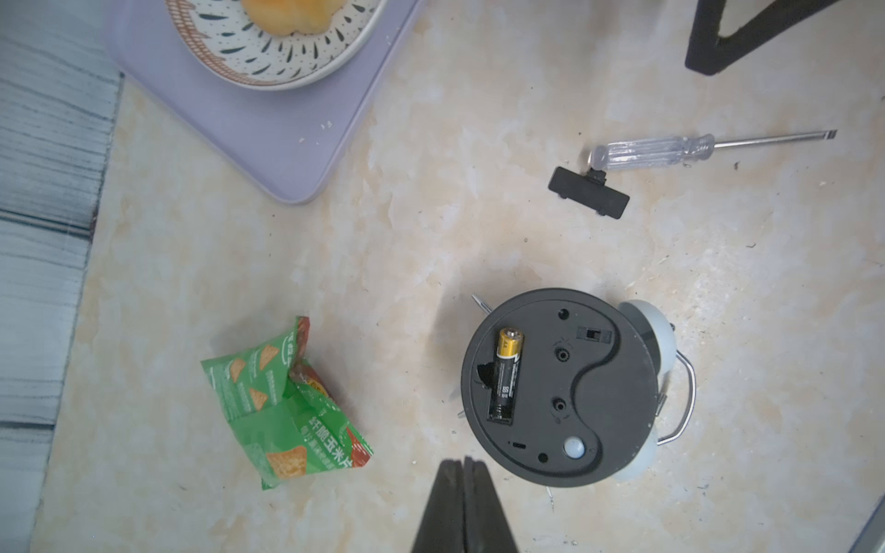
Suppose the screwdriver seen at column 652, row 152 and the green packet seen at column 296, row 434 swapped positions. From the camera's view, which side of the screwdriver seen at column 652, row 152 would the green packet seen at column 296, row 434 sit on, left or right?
right
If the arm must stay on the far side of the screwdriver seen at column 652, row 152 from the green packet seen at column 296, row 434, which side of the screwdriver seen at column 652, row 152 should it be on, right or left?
right
